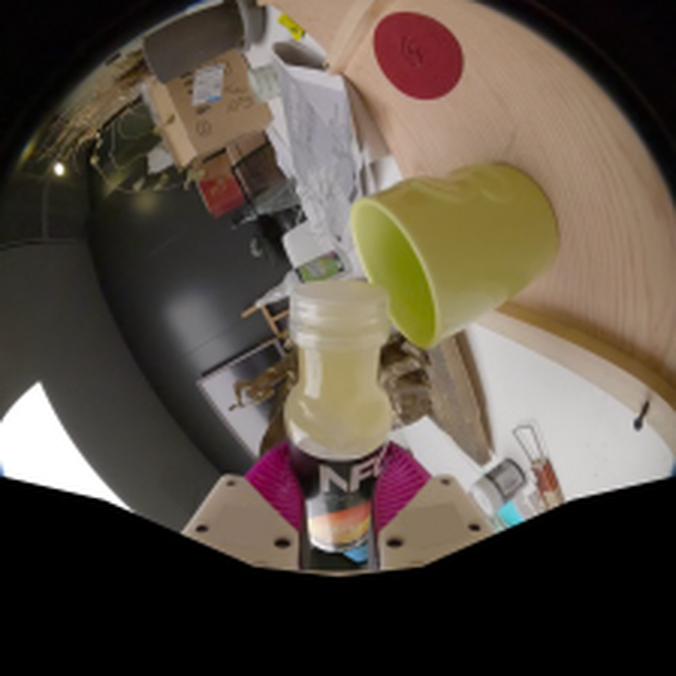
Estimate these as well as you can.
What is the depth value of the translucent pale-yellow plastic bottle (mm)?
I'd say 89 mm.
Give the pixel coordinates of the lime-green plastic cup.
<454, 248>
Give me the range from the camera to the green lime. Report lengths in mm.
There isn't a green lime in this view.
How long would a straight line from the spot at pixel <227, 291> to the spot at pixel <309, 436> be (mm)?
About 2312 mm.
